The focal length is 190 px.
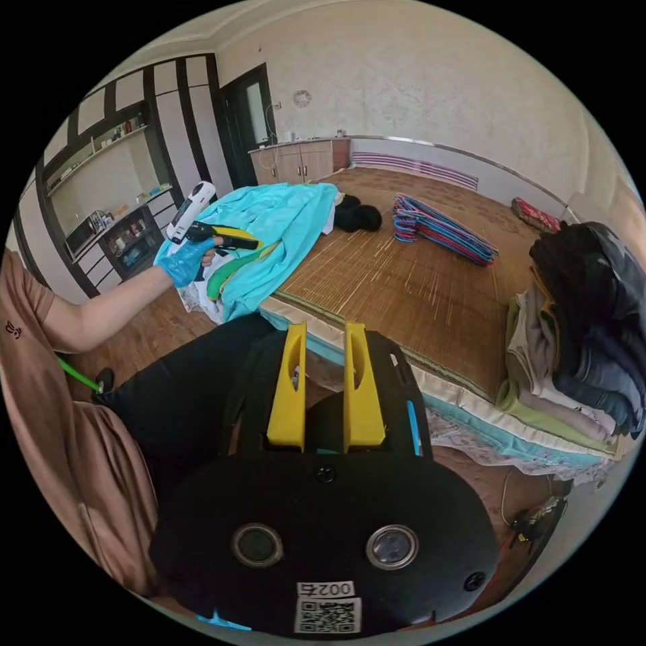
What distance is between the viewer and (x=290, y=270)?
49.4cm

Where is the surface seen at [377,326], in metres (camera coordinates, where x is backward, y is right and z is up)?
(-0.392, 0.115, -0.007)

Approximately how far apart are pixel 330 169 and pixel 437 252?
74.32 inches

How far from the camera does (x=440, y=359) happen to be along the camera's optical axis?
0.332 meters

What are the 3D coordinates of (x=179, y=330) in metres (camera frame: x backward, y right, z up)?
(-1.285, -1.172, -0.058)

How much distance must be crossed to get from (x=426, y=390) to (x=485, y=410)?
0.144 metres

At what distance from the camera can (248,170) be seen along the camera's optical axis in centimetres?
251.6

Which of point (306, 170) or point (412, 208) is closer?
point (412, 208)

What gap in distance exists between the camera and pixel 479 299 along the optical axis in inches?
16.77

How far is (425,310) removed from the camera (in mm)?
411

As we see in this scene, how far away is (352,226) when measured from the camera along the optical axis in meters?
0.658

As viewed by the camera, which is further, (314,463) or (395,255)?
(395,255)

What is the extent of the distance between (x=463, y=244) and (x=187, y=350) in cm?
85.0

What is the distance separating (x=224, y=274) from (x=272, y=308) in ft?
0.585

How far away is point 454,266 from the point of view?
20.35 inches

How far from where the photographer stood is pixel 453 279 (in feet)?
1.571

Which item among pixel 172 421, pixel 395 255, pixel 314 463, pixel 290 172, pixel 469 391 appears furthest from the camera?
pixel 290 172

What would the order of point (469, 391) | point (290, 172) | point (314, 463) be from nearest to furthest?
point (314, 463), point (469, 391), point (290, 172)

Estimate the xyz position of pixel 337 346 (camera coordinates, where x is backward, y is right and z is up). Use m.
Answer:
(-0.365, 0.029, -0.046)

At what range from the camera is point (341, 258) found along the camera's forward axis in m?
0.555

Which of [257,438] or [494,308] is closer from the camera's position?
[257,438]

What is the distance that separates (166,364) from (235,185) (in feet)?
12.806

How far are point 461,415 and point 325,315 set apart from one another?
355 millimetres
